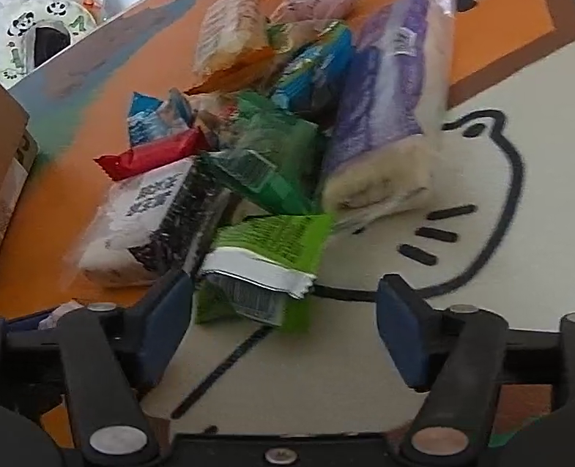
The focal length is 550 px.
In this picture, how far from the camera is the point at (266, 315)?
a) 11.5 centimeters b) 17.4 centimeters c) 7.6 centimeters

b

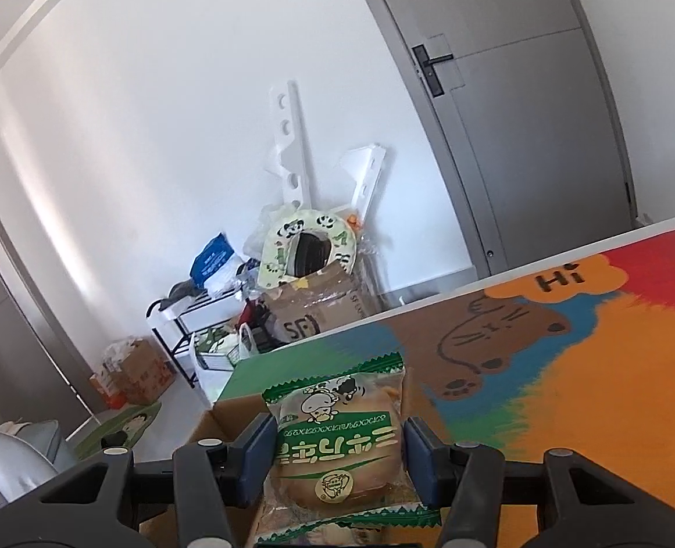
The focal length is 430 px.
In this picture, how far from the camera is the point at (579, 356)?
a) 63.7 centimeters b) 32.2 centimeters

b

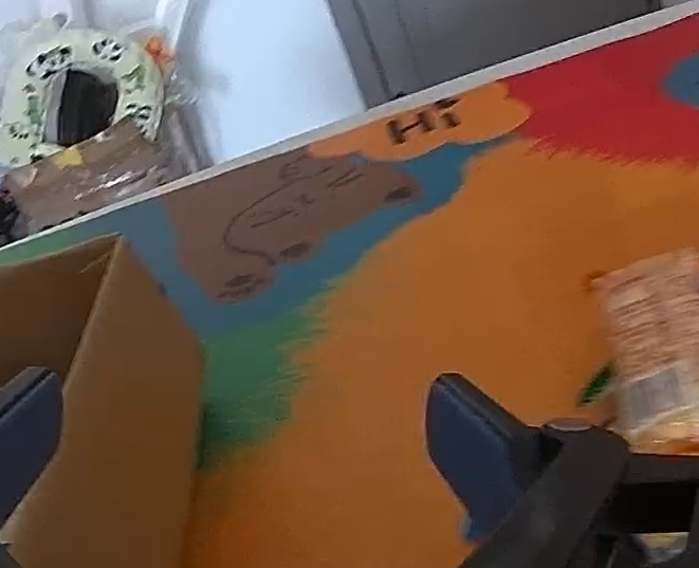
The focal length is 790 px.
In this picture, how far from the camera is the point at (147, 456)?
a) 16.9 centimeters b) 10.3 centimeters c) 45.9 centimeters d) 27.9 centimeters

d

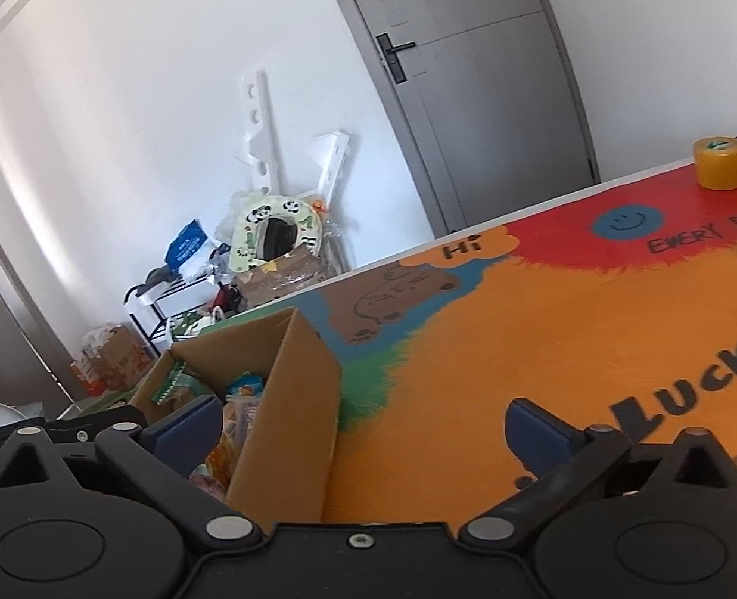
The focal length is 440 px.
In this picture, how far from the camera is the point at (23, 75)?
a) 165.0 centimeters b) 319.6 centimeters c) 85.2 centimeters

a

